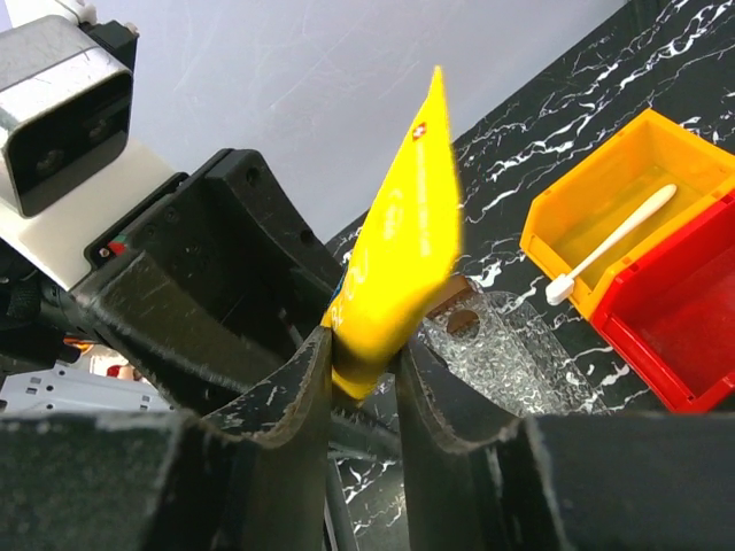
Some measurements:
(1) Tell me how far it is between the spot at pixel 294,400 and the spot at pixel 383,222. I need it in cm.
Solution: 3.8
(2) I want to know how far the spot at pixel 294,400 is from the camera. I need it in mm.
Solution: 86
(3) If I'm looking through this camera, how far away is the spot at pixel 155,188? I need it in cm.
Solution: 16.7
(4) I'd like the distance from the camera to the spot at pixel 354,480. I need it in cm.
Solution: 55.4
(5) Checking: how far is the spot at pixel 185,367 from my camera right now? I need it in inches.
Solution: 5.5
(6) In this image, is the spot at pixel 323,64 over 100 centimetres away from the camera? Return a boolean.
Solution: false
